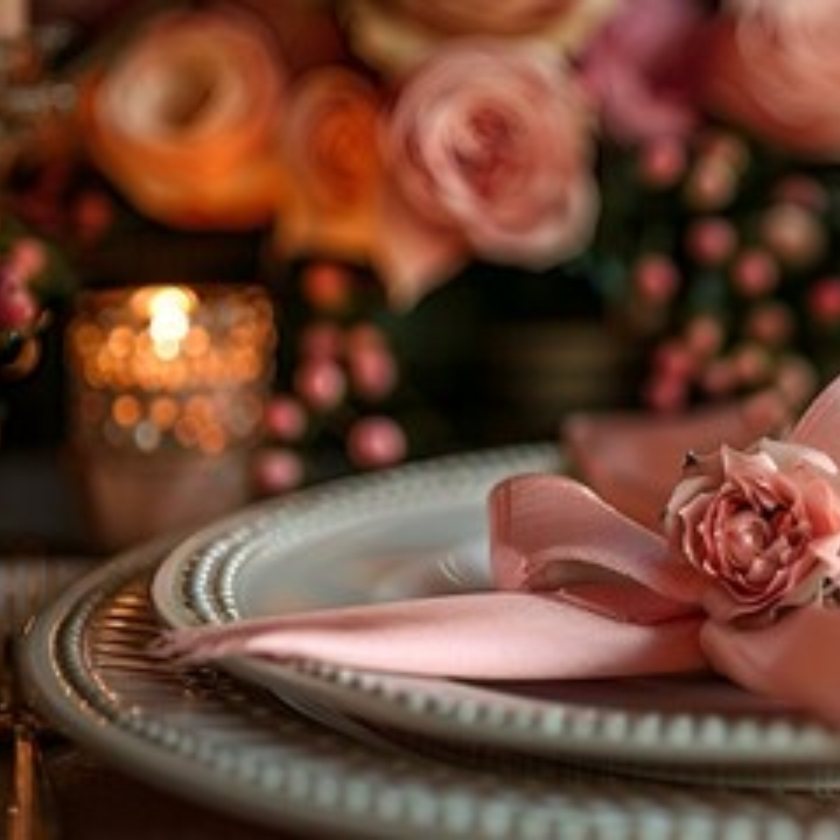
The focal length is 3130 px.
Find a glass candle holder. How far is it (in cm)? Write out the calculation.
Position in the image: (166, 404)
Edge pixels: (127, 544), (197, 285)
Size in the image = √((197 - 127)² + (544 - 285)²) = 268 px
Actual size ≈ 6.8 cm
Distance from the camera = focal length · actual size / size in the image = 3130 · 6.8 / 268 = 79.4 cm
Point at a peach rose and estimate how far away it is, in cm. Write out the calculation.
Position in the image: (484, 166)
Edge pixels: (407, 302), (544, 57)
Size in the image = √((544 - 407)² + (302 - 57)²) = 281 px
Actual size ≈ 7.4 cm
Distance from the camera = focal length · actual size / size in the image = 3130 · 7.4 / 281 = 82.4 cm
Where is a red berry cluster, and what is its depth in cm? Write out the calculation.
Position in the image: (330, 386)
Edge pixels: (299, 484), (351, 274)
Size in the image = √((351 - 299)² + (484 - 274)²) = 216 px
Actual size ≈ 5.9 cm
Distance from the camera = focal length · actual size / size in the image = 3130 · 5.9 / 216 = 85.5 cm
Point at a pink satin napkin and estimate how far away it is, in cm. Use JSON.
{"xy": [834, 600], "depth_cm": 60.9}
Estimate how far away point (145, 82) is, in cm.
82.6
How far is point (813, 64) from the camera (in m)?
0.859
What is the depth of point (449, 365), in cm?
93.3
